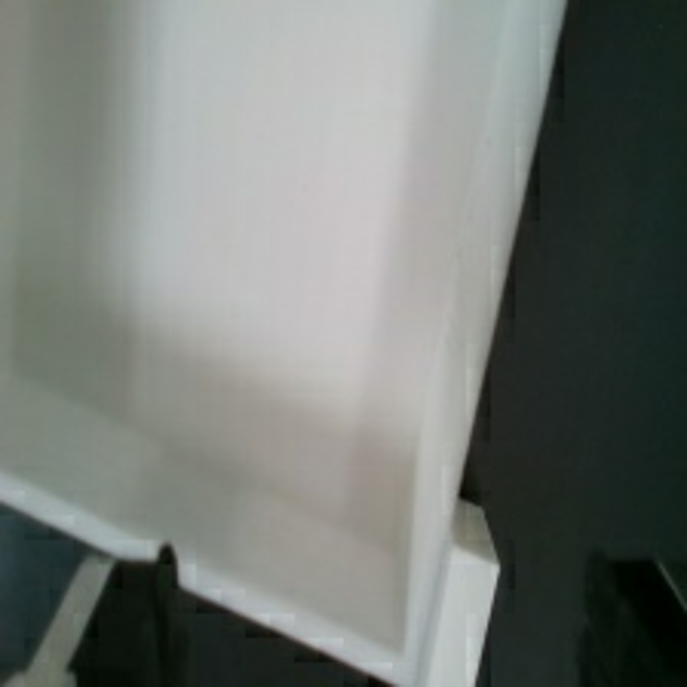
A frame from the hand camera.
lens-to-point (225,611) distance = 250 mm
which nearer point (562,409) vs point (317,197) = Point (317,197)
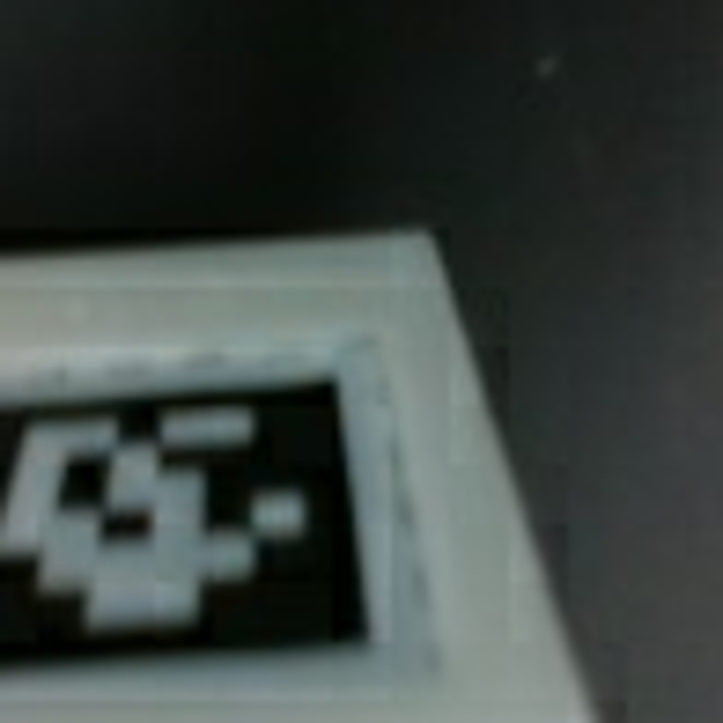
lens-to-point (623,313) distance = 118 mm
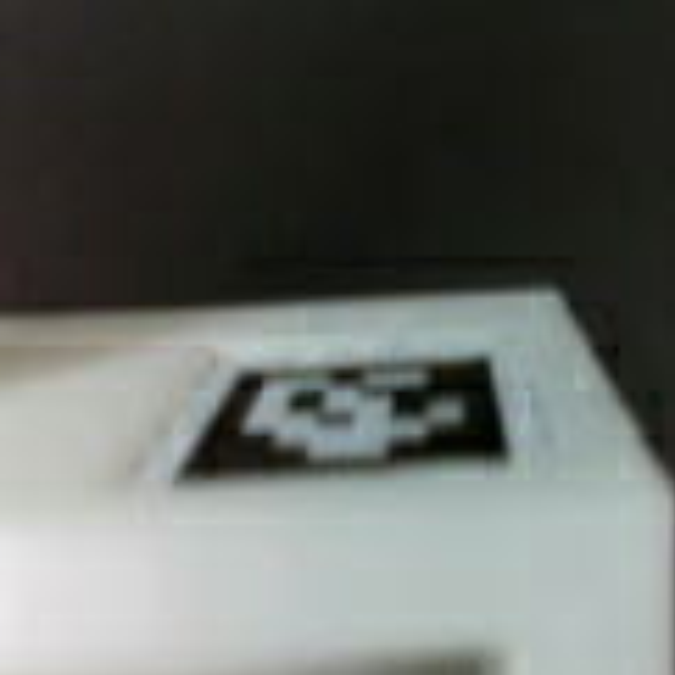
lens-to-point (594,142) distance = 126 mm
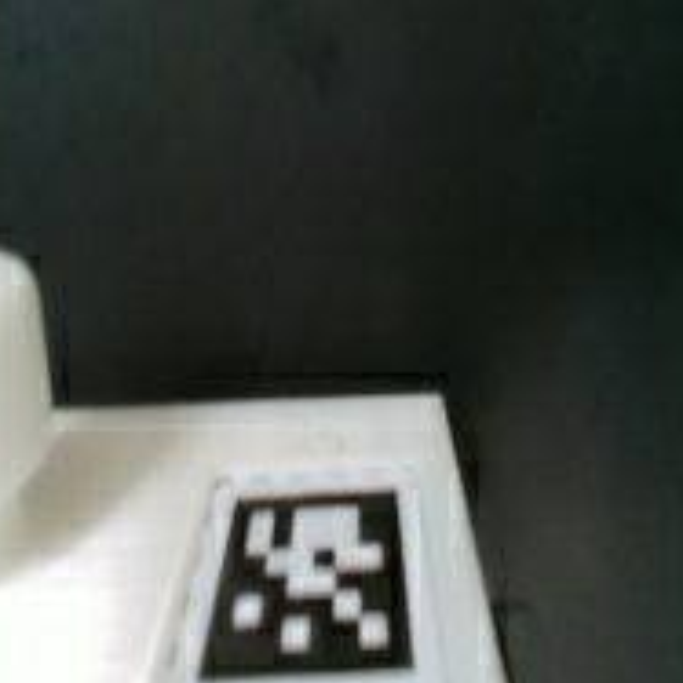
lens-to-point (257,308) distance = 95 mm
